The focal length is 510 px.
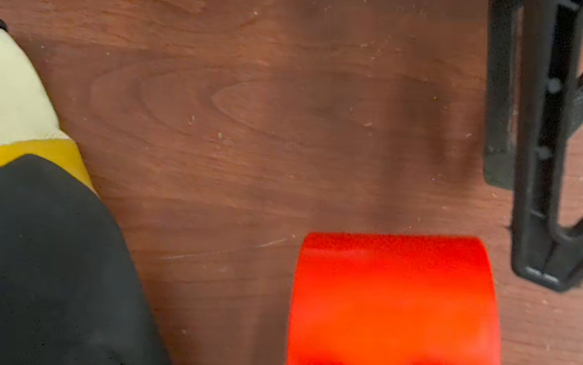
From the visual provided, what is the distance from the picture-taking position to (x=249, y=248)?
241 mm

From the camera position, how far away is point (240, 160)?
9.84 inches

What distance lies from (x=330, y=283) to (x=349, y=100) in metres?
0.171

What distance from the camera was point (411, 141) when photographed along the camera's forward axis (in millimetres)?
229

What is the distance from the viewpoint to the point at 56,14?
0.291m

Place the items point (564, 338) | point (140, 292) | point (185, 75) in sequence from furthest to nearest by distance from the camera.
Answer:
point (185, 75) → point (140, 292) → point (564, 338)

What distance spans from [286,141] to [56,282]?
114mm

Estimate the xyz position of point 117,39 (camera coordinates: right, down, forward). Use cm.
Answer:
(-8.5, -6.8, 27.9)

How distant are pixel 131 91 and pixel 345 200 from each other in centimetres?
12.0

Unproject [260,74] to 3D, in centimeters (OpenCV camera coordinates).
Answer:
(-1.3, -4.9, 25.5)

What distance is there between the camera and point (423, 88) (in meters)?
0.231

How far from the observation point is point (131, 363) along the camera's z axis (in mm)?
220

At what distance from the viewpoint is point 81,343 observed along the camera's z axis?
23.1 cm

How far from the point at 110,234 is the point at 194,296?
0.142ft

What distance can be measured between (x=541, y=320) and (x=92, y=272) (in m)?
0.192

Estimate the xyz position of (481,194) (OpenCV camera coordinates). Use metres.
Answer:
(0.085, 0.005, 0.216)

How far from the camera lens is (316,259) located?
81 mm

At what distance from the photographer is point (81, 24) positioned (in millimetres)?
286

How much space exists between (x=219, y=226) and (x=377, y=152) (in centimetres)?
8.0

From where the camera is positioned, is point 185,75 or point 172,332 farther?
point 185,75

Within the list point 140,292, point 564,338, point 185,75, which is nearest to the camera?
point 564,338

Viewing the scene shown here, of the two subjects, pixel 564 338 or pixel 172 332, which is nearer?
pixel 564 338
